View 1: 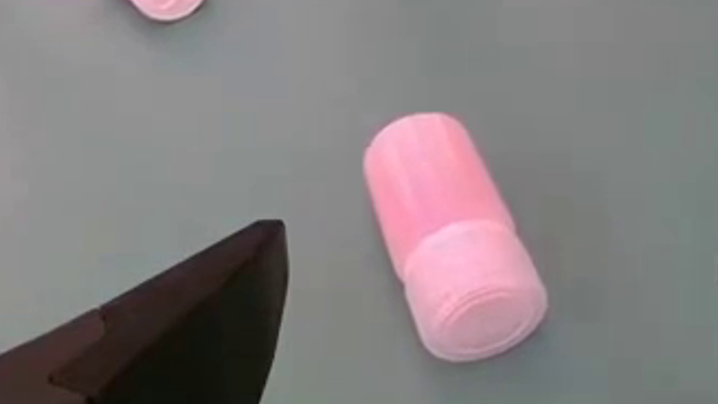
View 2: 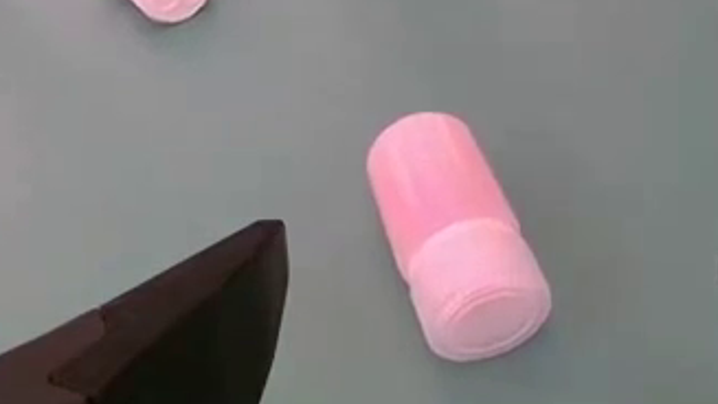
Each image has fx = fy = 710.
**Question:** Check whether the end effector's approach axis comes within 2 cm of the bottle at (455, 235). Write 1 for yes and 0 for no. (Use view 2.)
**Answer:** 0

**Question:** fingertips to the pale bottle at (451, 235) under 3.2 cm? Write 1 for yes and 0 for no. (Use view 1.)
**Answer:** 0

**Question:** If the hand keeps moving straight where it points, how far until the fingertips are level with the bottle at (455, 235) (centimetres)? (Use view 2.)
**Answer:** Roughly 5.5 cm.

